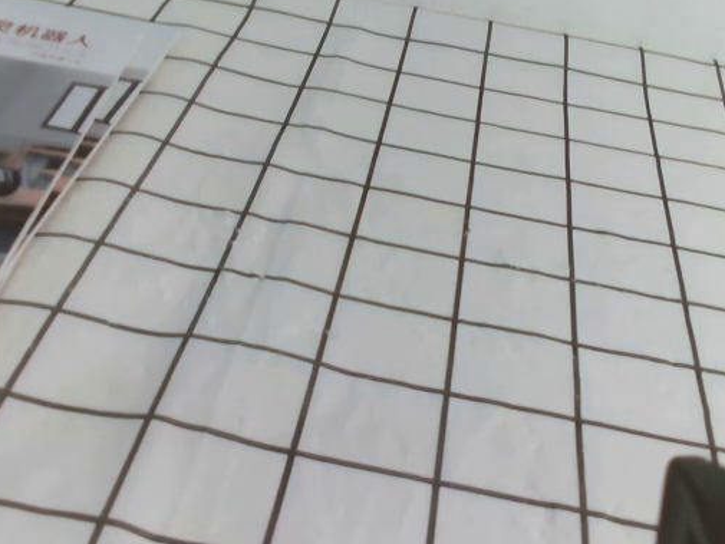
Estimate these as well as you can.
> distance from camera to the page at [9, 109]? Reply in plain English.
That's 39.7 cm.
> Camera distance of the gridded counter at [467, 283]? Reply in plain English.
Its depth is about 36.5 cm.
> I'd like the distance from the camera to point [121, 217]. Reply in plain English.
36.4 cm, roughly.
> At what distance from the camera does point [319, 538] appear? Reply in plain English.
That's 26.6 cm.
> Can you tell how far point [669, 138] is from the camera? Reply in plain English.
It's about 48.2 cm away.
> Could you tell me how far apart the page at [9, 109] and point [669, 138] really are? Reply in plain English.
Roughly 33.8 cm.
> closer to camera: point [223, 368] or point [506, 170]? Reply in plain English.
Point [223, 368] is nearer.
> depth of point [450, 205]
Reply in plain English.
Somewhere near 40.6 cm.
